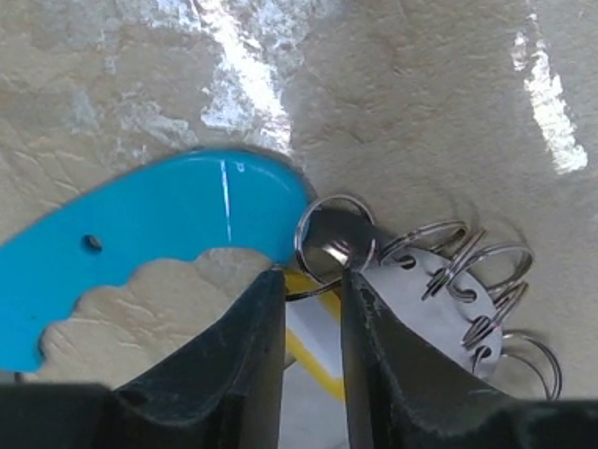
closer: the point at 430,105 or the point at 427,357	the point at 427,357
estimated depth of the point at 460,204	15.0cm
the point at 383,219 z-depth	15.5cm
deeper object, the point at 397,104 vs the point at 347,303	the point at 397,104
